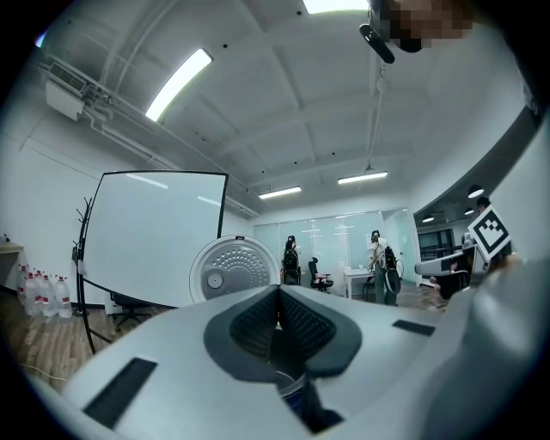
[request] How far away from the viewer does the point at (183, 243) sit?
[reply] 2.2 ft.
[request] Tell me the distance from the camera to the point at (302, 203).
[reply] 14.5 ft.
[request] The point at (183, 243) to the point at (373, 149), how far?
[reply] 14.2 ft.
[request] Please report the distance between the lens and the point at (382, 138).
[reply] 7.7 ft.
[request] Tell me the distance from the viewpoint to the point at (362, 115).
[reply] 6.4 ft.
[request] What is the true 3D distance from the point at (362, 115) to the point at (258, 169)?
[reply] 10.2 ft.
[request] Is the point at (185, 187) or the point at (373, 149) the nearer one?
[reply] The point at (185, 187).
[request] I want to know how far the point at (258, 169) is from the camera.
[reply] 12.7 ft.
